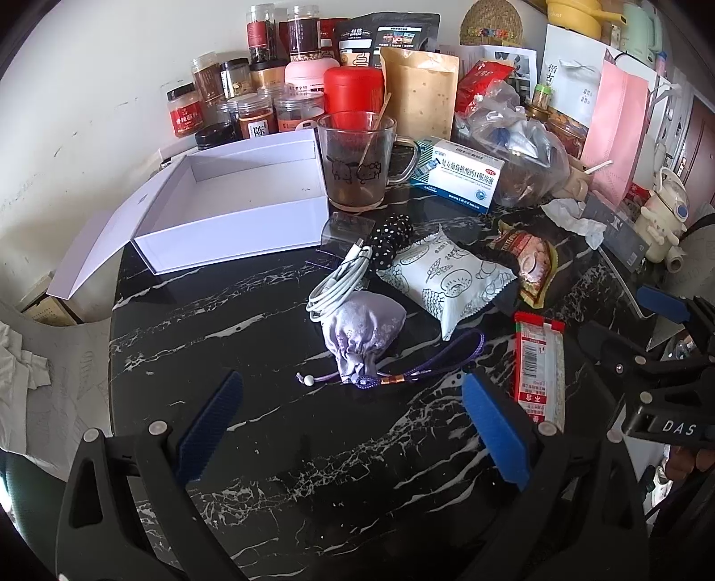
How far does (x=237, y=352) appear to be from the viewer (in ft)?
0.707

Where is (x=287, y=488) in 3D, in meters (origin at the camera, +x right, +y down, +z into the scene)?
(-0.046, 0.138, 0.149)

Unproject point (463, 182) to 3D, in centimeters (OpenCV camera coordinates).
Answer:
(14.4, -13.9, 32.2)

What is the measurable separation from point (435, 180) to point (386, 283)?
0.606ft

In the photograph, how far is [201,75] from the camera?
1.149ft

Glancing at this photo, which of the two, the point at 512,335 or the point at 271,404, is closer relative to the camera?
the point at 271,404

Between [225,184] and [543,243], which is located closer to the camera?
[543,243]

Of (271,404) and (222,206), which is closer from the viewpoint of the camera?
(271,404)

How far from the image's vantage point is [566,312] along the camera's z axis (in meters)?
0.234

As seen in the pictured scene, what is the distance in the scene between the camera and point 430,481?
15.1 centimetres

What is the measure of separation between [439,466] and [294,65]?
59.8cm

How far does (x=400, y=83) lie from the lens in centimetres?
36.0

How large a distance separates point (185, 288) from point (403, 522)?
29.7 centimetres

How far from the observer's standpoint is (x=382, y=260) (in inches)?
9.15

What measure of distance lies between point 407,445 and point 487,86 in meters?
0.522

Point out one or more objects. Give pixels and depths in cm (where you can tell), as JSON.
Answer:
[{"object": "open white box", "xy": [232, 200], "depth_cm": 35.2}, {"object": "white cable", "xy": [340, 278]}, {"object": "purple drawstring pouch", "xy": [364, 332], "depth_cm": 18.8}, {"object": "white snack pack", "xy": [447, 276], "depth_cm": 20.2}, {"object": "glass mug", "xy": [358, 160]}]

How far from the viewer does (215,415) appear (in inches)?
3.09

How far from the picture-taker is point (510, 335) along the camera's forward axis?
222 mm
